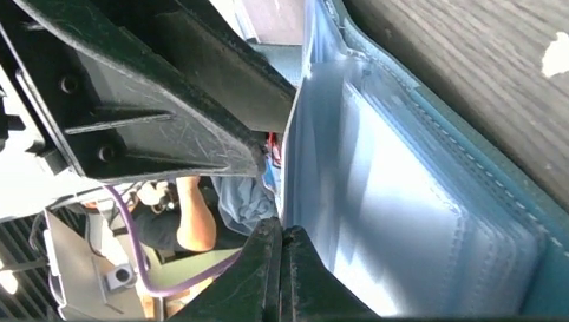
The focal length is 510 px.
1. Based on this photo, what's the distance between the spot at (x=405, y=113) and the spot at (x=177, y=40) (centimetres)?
~10.7 centimetres
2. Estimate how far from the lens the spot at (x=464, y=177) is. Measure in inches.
The spot at (x=464, y=177) sits about 3.9 inches away.
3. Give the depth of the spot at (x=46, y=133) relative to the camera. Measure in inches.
Maybe 7.8 inches.
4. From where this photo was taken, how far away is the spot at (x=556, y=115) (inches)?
About 3.0 inches.
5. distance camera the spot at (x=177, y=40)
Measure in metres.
Roughly 0.195 metres.
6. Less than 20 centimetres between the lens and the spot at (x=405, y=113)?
Yes
